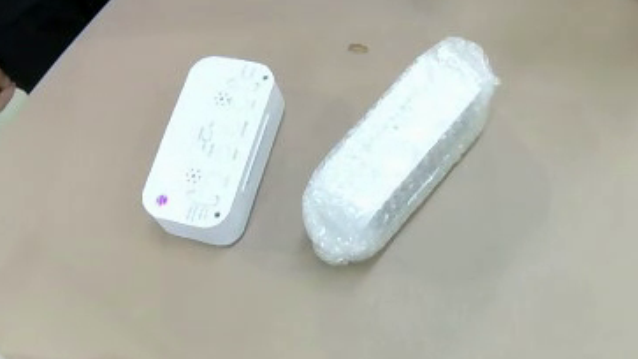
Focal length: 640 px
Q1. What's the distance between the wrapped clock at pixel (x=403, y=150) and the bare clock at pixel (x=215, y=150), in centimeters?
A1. approximately 13.8cm

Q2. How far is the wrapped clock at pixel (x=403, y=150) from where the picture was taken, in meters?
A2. approximately 0.404m

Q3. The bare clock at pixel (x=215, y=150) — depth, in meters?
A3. approximately 0.445m

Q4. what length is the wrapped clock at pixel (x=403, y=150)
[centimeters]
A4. approximately 18.1cm

